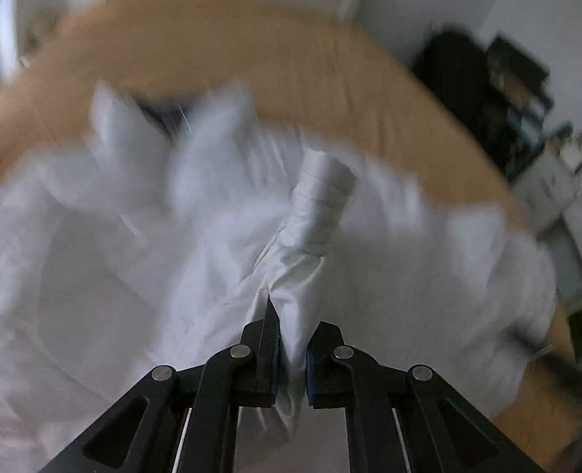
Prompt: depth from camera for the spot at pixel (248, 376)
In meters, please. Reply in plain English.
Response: The estimated depth of the spot at pixel (248, 376) from the camera is 0.068 m.

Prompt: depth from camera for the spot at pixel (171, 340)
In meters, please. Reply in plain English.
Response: The estimated depth of the spot at pixel (171, 340) from the camera is 0.147 m.

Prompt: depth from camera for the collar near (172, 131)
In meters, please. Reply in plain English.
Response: The estimated depth of the collar near (172, 131) from the camera is 0.252 m.

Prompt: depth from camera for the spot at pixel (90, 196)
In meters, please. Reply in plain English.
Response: The estimated depth of the spot at pixel (90, 196) from the camera is 0.175 m.

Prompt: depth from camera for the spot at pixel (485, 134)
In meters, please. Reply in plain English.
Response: The estimated depth of the spot at pixel (485, 134) from the camera is 0.988 m.

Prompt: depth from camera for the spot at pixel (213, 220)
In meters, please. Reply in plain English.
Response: The estimated depth of the spot at pixel (213, 220) from the camera is 0.204 m.

